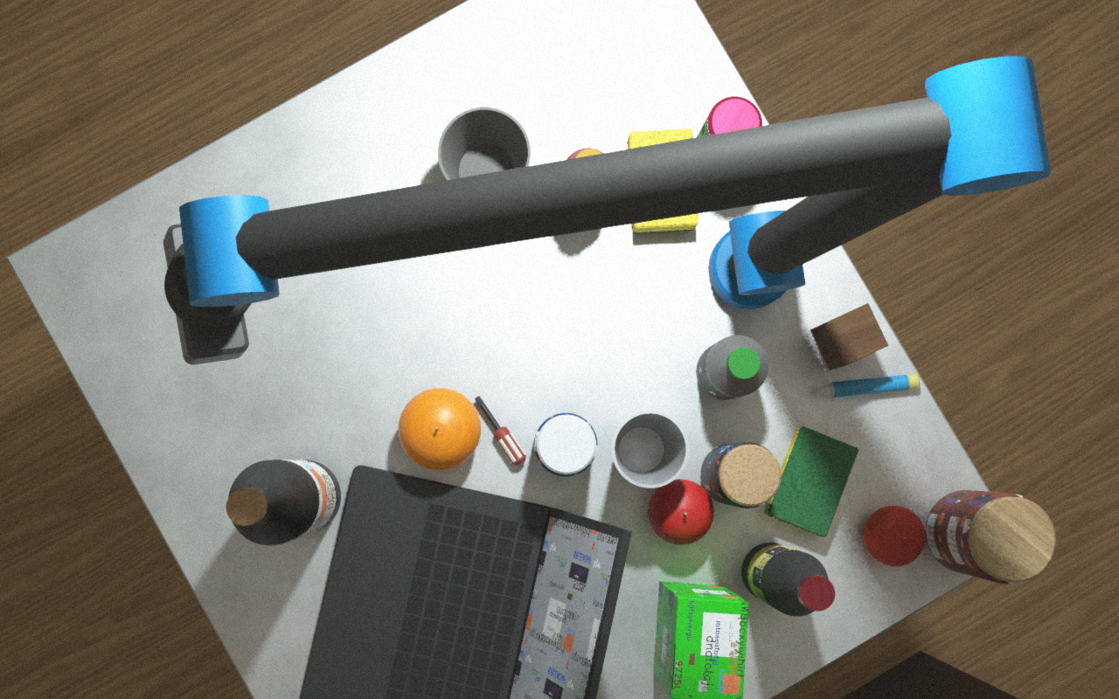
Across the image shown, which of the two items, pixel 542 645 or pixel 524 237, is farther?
pixel 542 645

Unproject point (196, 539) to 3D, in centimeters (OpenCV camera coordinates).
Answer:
(-37.0, 19.4, 140.9)

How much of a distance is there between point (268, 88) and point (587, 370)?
115.4 centimetres

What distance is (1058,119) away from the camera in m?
2.382

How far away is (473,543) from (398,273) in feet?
0.947

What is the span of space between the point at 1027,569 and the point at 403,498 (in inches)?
23.90

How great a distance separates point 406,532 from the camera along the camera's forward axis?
140.3 centimetres

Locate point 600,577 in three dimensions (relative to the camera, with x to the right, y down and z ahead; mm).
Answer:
(37, 207, 1256)

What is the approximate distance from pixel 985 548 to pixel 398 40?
2.557ft

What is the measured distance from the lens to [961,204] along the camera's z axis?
7.762 ft

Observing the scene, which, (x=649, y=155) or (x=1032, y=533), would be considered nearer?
(x=649, y=155)

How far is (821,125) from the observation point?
2.854 ft

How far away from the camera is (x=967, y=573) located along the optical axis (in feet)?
4.450

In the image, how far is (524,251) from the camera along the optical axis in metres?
1.441

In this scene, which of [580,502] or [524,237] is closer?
[524,237]

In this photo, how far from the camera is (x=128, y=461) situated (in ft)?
4.637

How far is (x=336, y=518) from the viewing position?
1.414 m

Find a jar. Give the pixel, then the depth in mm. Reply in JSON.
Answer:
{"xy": [740, 474], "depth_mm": 1299}
